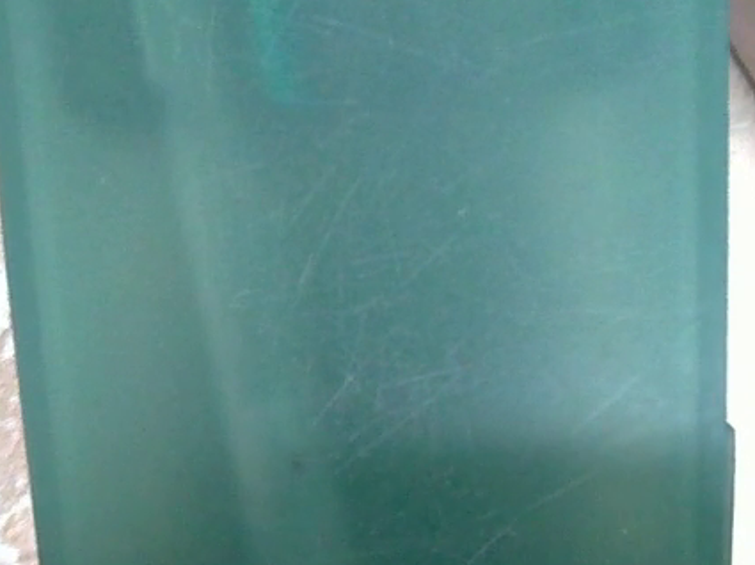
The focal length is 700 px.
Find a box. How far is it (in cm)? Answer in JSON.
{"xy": [354, 366], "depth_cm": 6.1}
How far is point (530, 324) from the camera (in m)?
0.061
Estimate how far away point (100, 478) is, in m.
0.062
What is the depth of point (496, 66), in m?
0.059
